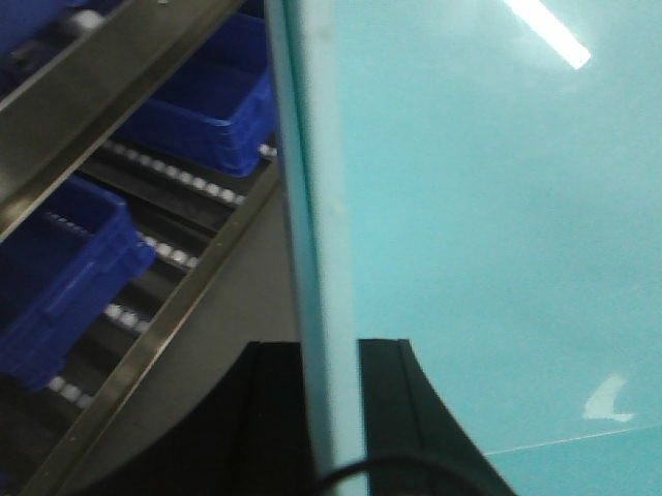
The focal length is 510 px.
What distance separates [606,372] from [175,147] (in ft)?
3.212

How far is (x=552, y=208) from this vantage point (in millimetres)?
184

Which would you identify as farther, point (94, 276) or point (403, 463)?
point (94, 276)

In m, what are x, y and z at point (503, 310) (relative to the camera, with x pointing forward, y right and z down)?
(0.198, 0.071, 0.033)

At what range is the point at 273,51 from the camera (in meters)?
0.103

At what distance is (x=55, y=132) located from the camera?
44.3 cm

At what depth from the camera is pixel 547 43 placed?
0.528ft

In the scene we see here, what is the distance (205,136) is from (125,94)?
0.467 m

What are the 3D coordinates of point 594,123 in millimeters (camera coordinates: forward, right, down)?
(174, 93, -34)

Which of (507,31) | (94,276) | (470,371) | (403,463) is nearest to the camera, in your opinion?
(403,463)

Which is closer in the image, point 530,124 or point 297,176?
point 297,176

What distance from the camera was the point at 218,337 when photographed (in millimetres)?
1104

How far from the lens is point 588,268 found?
19.2 cm

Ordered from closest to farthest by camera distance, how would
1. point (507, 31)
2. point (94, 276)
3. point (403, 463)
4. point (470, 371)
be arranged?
point (403, 463) → point (507, 31) → point (470, 371) → point (94, 276)

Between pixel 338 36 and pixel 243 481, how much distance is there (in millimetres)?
127

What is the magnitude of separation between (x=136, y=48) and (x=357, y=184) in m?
0.397

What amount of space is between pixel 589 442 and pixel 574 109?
145mm

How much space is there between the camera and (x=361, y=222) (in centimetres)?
18.1

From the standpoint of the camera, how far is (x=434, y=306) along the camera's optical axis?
0.645 feet

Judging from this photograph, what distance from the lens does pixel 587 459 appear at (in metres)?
0.218

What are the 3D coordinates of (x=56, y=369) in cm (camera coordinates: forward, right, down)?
(87.1, -44.4, 24.5)

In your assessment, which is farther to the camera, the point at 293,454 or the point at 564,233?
the point at 564,233

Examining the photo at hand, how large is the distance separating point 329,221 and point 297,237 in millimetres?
11
